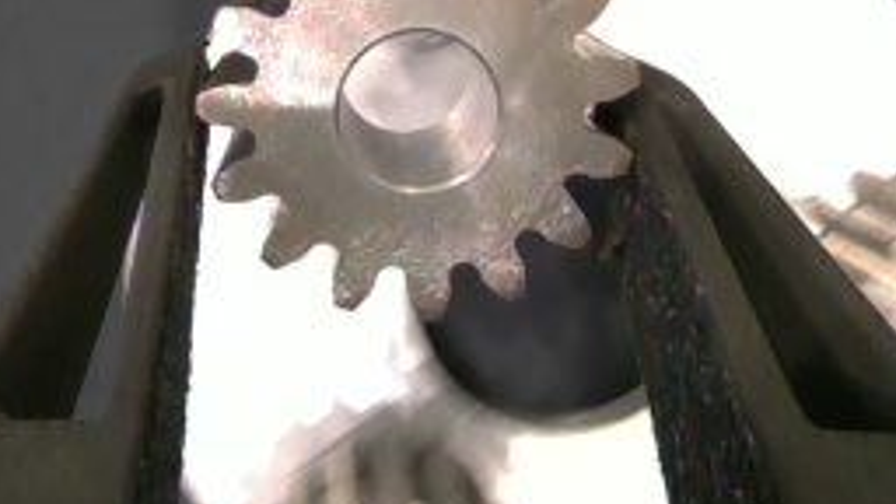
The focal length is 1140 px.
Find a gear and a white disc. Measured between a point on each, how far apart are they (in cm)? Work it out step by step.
Gear: pixel (418, 134), depth: about 11.2 cm
White disc: pixel (806, 47), depth: about 18.2 cm
Offset in the image plane: about 7.0 cm
Depth offset = 18.2 - 11.2 = 7.0 cm
Total distance = sqrt(offset in the image plane^2 + depth offset^2) = sqrt(7.0^2 + 7.0^2) = 9.9 cm
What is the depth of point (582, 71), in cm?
10.7
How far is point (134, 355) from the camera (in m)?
0.081
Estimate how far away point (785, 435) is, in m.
0.077
